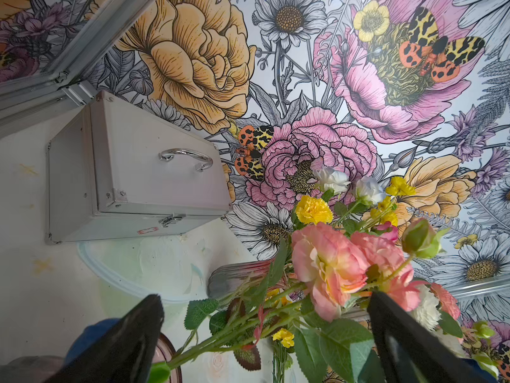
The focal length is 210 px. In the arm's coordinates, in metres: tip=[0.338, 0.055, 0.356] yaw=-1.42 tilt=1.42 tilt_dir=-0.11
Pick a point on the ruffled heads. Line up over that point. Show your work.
Ruffled heads: pixel (312, 209)
Spot straight below the gripper: left of the picture
Gap right in the picture ≈ 0.205 m
Gap up in the picture ≈ 0.213 m
Picture right, in the arm's axes = (cos(yaw), sin(yaw)) = (cos(-1.42), sin(-1.42)) = (0.150, -0.989)
Picture up, in the arm's axes = (-sin(yaw), cos(yaw)) = (0.989, 0.150)
Move = gap right × picture right + gap up × picture up = 0.205 × (0.150, -0.989) + 0.213 × (0.989, 0.150) = (0.241, -0.171) m
Goal = tip + move = (0.338, 0.055) + (0.241, -0.171) = (0.579, -0.116) m
Length of the move = √(0.241² + (-0.171)²) = 0.296 m
Lined up to begin with (within 0.02 m)? 0.296 ≥ 0.02, so no
